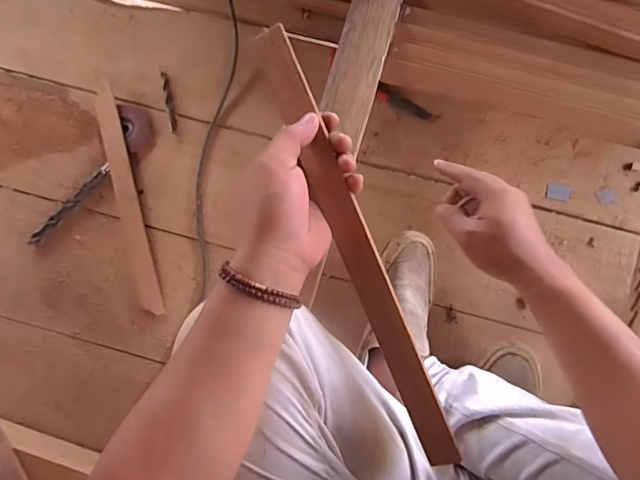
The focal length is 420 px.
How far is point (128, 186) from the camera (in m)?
0.672
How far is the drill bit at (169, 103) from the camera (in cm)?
71.3
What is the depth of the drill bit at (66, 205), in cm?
67.2
